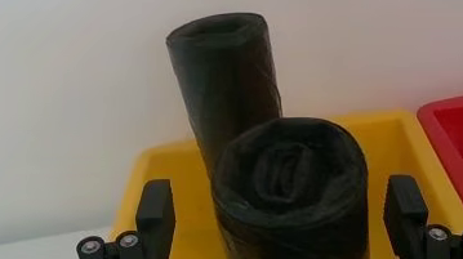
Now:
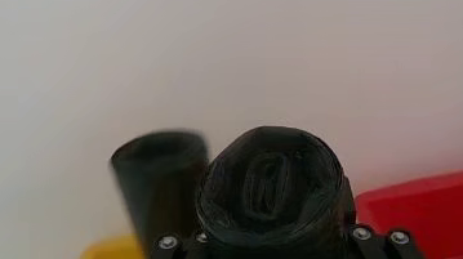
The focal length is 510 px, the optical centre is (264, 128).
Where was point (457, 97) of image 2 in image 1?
out of view
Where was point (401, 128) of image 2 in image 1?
out of view
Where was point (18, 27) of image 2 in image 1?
out of view
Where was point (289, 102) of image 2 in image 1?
[353, 1]
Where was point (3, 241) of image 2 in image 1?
[64, 146]
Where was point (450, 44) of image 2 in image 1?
out of view
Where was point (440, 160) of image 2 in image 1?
out of view
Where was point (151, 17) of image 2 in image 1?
out of view
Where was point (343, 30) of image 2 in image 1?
out of view
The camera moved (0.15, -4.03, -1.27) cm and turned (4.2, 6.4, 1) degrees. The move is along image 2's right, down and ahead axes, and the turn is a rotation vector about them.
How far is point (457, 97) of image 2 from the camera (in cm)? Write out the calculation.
Match in image 1: out of view, so can't triangulate
Depth ≈ 36.5 cm
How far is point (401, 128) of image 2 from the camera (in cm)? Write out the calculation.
Match in image 1: out of view, so can't triangulate
Depth ≈ 36.9 cm
